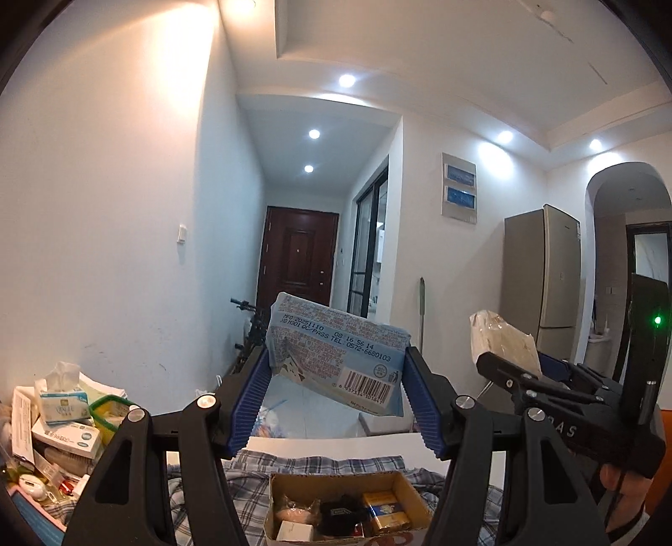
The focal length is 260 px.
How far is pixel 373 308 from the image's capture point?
8.214 feet

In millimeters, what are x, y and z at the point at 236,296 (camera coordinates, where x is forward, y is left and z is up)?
(2692, 1084, -140)

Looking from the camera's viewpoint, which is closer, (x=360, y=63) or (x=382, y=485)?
(x=382, y=485)

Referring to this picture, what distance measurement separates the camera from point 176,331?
1.216 meters

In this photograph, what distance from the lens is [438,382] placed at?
3.17 inches

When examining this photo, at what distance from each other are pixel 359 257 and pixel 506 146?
6.597 ft

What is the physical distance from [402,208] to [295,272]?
2.801m

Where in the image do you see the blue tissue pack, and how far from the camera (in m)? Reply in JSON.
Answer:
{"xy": [336, 353], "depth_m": 0.106}

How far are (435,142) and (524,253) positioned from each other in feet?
3.435

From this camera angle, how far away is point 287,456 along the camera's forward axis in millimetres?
466

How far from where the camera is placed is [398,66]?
3.824 feet

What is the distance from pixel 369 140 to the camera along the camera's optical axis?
213.1 centimetres

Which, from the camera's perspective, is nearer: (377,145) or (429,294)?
(429,294)

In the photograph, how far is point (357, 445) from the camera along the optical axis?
0.537 m

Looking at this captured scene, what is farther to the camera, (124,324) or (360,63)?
(360,63)

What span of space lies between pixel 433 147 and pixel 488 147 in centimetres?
60.7

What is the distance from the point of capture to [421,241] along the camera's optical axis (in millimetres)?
1628

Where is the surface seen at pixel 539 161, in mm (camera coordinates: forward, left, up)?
(1701, -1983, 1189)
